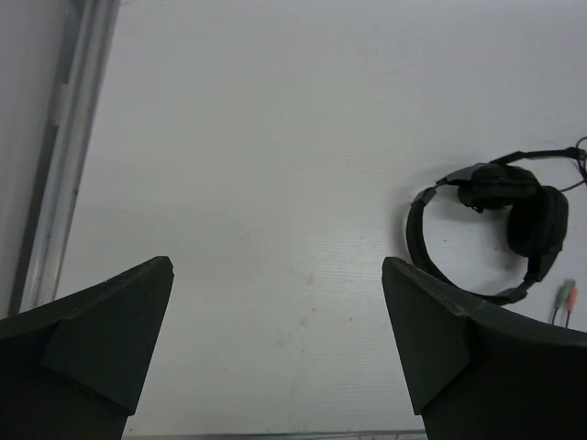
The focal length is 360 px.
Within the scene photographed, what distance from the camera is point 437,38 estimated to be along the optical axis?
564 millimetres

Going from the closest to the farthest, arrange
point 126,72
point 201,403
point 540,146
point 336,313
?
1. point 201,403
2. point 336,313
3. point 126,72
4. point 540,146

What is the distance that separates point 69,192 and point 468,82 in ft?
1.892

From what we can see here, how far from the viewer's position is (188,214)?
1.398 feet

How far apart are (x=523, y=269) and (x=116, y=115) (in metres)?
0.557

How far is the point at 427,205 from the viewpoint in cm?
46.8

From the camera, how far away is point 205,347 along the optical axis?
0.382 m

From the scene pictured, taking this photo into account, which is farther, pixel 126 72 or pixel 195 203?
pixel 126 72

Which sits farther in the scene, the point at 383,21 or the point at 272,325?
the point at 383,21

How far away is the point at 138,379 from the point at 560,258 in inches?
20.93

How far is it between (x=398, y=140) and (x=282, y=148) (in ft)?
0.534

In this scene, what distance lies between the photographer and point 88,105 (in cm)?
45.9

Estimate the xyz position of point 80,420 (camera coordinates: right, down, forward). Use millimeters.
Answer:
(-53, 48, 88)

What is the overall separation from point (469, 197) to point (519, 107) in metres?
0.216

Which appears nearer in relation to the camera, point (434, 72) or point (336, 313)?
point (336, 313)

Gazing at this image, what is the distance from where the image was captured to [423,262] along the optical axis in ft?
1.372

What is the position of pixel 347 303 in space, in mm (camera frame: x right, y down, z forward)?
(59, 91, 416)

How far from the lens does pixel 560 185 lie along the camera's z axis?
50.4 cm

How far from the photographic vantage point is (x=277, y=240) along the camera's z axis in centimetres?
42.9

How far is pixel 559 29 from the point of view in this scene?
604mm

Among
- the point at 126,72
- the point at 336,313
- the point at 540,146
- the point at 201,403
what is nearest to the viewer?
the point at 201,403

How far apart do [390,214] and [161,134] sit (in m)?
0.308

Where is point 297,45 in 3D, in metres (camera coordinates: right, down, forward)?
(0.003, -0.265, 0.526)
